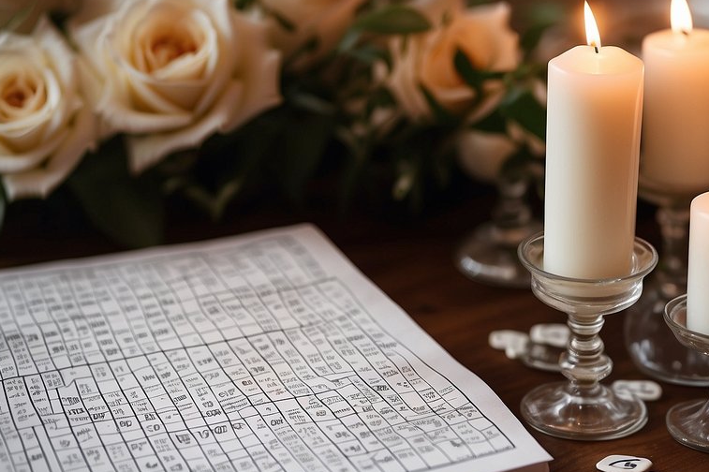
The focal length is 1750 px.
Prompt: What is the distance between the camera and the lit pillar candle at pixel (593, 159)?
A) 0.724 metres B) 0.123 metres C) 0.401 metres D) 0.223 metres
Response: A)

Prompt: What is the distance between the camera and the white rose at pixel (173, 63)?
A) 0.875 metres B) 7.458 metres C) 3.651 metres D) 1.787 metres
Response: A)

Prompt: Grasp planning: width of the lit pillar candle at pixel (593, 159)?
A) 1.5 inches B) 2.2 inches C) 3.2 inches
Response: A)

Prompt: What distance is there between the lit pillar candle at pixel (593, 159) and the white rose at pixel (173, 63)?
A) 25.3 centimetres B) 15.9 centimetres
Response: A)

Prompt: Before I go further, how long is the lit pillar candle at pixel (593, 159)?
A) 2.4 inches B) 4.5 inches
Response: B)

